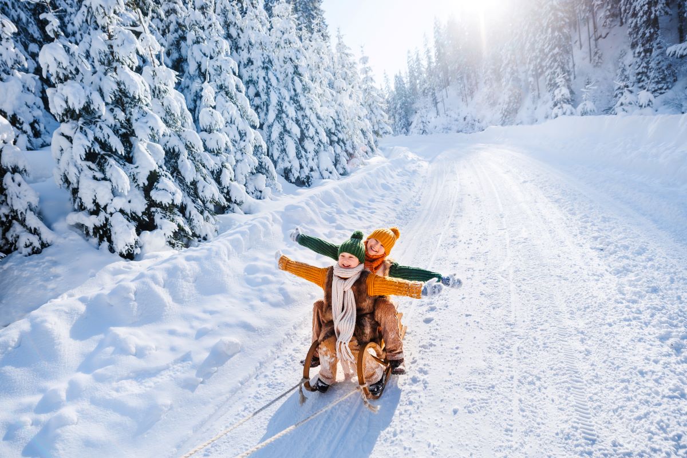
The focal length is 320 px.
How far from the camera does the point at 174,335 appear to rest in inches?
168

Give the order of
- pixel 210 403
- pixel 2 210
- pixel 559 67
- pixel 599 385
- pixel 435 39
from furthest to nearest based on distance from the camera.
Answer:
pixel 435 39
pixel 559 67
pixel 2 210
pixel 210 403
pixel 599 385

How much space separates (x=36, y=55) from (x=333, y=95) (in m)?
12.6

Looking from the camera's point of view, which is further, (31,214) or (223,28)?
(223,28)

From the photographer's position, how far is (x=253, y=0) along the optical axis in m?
13.7

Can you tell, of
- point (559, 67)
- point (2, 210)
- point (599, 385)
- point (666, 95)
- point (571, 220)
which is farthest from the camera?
point (559, 67)

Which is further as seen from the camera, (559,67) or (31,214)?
(559,67)

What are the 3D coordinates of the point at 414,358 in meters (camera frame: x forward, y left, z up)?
(3.70, -0.81, -1.48)

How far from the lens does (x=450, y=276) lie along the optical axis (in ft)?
10.2

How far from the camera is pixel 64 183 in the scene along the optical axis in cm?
599

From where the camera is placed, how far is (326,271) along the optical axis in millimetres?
3605

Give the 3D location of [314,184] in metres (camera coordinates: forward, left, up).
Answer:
(15.17, 1.38, 2.11)

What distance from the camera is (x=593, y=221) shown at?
627cm

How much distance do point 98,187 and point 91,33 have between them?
2.93m

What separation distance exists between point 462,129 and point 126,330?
57183 millimetres

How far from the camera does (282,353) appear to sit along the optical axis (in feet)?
13.6

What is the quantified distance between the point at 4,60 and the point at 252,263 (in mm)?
6165

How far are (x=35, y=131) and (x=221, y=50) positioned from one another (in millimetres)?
5905

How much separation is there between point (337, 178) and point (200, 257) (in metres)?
10.9

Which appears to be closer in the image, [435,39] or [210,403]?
[210,403]

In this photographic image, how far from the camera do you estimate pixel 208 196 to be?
782 cm

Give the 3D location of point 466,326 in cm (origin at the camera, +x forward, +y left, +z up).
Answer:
(405, -154, -121)

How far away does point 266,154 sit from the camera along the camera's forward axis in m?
13.8
